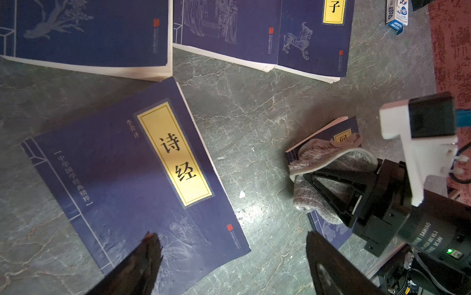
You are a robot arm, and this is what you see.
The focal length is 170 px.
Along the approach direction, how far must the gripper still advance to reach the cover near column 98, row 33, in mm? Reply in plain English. Looking down the gripper's axis, the fingertips are behind the cover near column 98, row 33 by 111 mm.
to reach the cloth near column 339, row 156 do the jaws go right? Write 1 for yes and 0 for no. 1
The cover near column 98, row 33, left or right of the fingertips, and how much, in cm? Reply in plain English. To line the gripper up with the cover near column 98, row 33, it needs to move 12.0 cm to the left.
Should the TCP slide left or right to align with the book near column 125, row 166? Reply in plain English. Relative to the gripper, the book near column 125, row 166 is on the left.
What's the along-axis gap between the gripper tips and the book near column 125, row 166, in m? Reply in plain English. Moving straight along its axis, the tool tip reaches the level of the book near column 125, row 166 after 0.057 m.
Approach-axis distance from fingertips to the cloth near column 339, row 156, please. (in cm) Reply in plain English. Measured along the approach axis, the fingertips are short of the cloth near column 339, row 156 by 11.3 cm.
